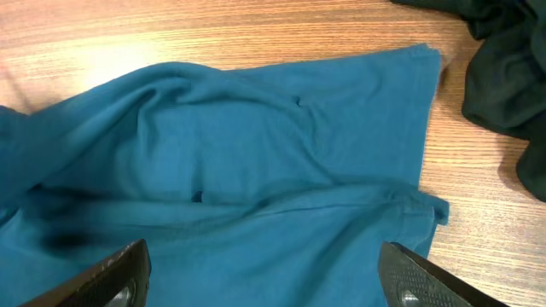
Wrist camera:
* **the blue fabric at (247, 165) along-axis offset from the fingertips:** 0.185 metres
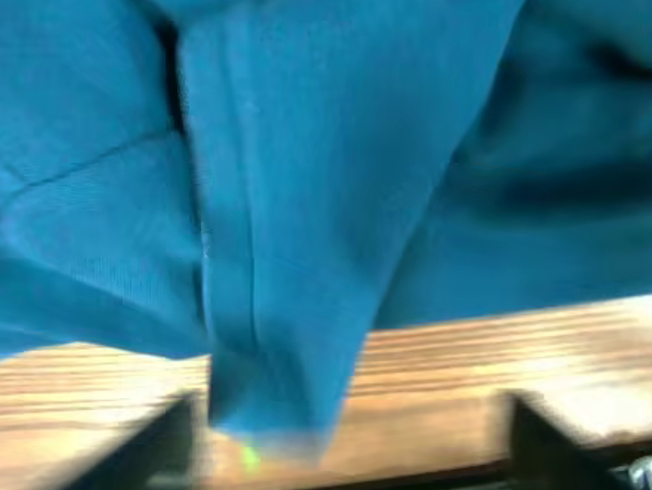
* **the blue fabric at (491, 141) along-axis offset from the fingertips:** 0.141 metres
